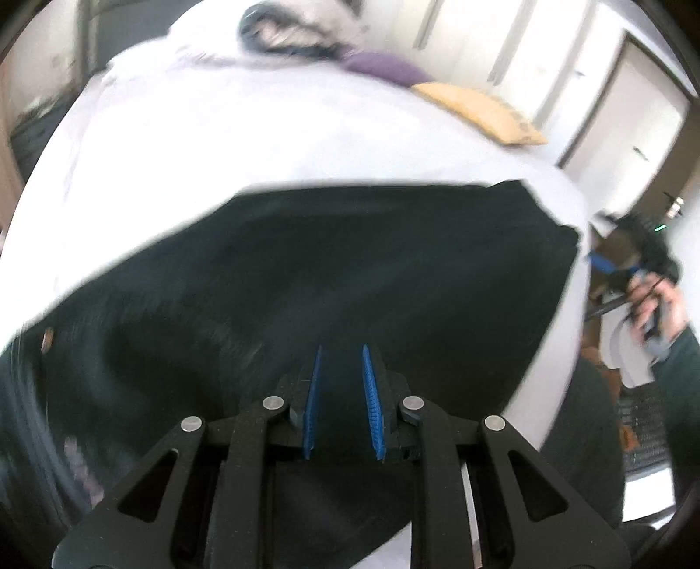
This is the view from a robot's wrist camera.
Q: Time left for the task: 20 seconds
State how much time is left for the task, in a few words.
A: 20 seconds
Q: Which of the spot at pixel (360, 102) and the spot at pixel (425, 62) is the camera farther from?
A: The spot at pixel (425, 62)
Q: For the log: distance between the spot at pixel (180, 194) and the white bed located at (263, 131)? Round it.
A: 0.20 meters
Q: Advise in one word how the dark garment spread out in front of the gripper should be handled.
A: Gently
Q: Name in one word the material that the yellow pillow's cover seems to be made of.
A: Fabric
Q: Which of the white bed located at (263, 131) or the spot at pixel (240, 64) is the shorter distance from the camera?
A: The white bed located at (263, 131)
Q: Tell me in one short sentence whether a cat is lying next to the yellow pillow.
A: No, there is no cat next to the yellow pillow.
